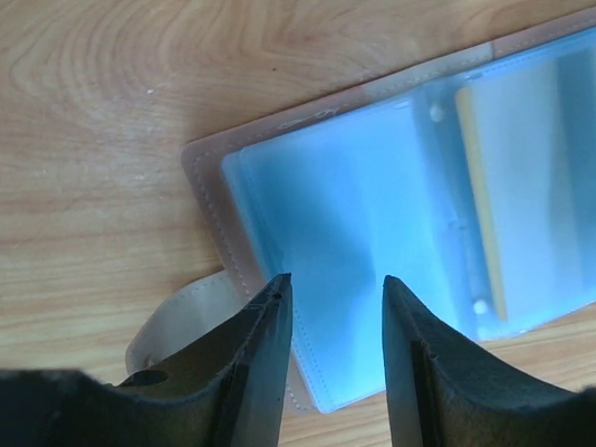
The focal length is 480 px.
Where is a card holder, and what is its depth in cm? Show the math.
Location: (464, 178)
Opposite edges: (414, 68), (505, 335)
Span in the image = sqrt((505 - 414)^2 + (335 - 68)^2) = 282 px
Physical span ≈ 10.1 cm
Depth = focal length * physical span / span in the image = 480 * 10.1 / 282 = 17.2 cm
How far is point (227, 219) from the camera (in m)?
0.152
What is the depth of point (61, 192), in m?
0.140
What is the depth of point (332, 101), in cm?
14.5
